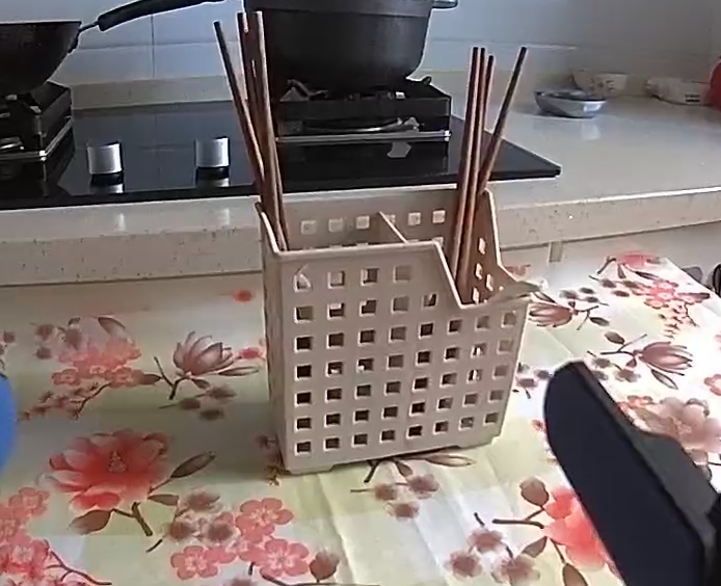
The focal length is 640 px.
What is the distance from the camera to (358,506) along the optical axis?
357 millimetres

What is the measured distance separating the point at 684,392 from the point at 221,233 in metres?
0.382

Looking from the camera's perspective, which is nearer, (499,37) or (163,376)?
(163,376)

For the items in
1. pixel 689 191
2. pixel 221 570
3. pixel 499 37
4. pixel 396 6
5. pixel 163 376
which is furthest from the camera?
pixel 499 37

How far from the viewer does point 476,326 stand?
1.184 feet

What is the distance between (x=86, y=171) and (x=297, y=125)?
0.239 metres

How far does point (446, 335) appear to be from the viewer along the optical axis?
354 mm

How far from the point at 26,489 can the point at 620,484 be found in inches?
13.83

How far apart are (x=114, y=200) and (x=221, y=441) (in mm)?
244

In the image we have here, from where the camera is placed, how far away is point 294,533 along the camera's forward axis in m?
0.335

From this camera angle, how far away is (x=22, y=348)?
465mm

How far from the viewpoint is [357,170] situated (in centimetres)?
62.1

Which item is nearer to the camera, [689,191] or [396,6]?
[689,191]

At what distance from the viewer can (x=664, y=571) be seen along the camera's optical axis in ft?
0.261

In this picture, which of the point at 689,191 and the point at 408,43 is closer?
the point at 689,191

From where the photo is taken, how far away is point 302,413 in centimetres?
35.4

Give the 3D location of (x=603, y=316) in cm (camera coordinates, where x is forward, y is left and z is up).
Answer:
(56.5, -22.4, -2.7)

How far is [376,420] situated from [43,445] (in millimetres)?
215

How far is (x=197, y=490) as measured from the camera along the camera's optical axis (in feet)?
1.177

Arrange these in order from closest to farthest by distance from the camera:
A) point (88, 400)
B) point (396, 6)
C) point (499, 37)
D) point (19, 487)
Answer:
point (19, 487) < point (88, 400) < point (396, 6) < point (499, 37)

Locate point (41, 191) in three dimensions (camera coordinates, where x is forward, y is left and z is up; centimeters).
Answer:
(52.7, 29.0, 8.6)

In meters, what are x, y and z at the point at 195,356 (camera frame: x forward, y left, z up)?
(0.490, 0.127, -0.052)

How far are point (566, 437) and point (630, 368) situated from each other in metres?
0.419
